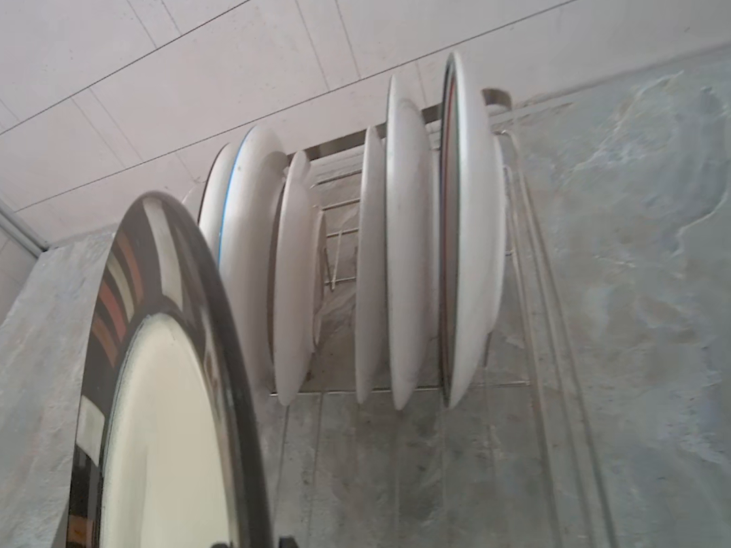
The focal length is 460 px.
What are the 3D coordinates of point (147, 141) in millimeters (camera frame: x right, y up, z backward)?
(-316, 181, -615)

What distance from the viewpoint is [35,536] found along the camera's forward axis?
389 mm

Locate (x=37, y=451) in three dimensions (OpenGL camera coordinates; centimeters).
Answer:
(-38.8, -19.8, -45.5)

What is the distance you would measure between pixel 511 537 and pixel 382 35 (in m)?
0.448

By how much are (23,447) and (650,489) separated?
599mm

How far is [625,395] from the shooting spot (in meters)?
0.348

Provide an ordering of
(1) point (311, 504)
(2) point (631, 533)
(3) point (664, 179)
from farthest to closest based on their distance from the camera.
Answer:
(3) point (664, 179)
(1) point (311, 504)
(2) point (631, 533)

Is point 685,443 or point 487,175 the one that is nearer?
point 487,175

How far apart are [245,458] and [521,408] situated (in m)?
0.318

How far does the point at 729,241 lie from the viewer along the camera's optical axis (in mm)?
397

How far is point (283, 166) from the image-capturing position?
0.321m

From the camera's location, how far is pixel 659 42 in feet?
1.750

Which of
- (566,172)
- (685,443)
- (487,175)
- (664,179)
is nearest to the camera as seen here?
(487,175)

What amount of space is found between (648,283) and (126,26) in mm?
560

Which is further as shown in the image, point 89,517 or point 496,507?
point 496,507

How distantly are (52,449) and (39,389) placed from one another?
0.110 metres

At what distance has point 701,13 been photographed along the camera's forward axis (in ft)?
1.693

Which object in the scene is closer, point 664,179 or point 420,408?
point 420,408

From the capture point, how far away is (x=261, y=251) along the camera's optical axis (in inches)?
10.86

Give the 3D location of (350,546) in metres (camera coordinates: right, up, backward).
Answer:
(-0.013, -0.182, -0.325)

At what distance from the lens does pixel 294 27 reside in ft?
1.678

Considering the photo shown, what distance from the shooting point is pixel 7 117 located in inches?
22.93

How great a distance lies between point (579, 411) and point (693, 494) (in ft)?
0.213
